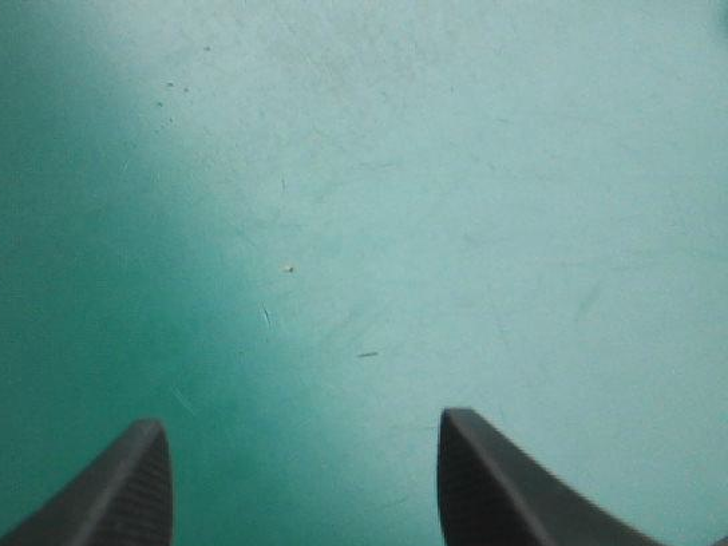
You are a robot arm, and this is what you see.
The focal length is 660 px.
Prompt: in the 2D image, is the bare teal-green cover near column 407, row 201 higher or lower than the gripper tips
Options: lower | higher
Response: higher

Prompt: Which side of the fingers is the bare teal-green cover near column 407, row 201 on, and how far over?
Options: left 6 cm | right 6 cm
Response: right 6 cm

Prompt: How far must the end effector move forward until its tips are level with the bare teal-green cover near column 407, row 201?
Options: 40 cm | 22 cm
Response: 22 cm

